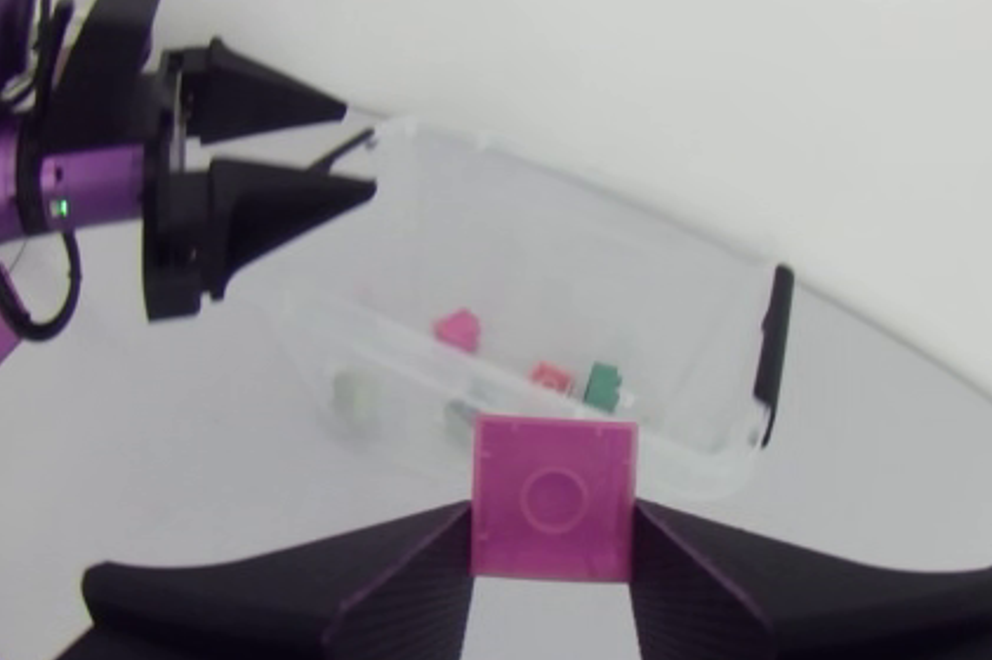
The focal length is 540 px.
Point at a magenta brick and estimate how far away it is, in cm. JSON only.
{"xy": [559, 498], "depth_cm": 9.0}
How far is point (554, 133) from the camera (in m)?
0.608
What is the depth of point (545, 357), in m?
0.441
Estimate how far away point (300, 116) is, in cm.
22.2
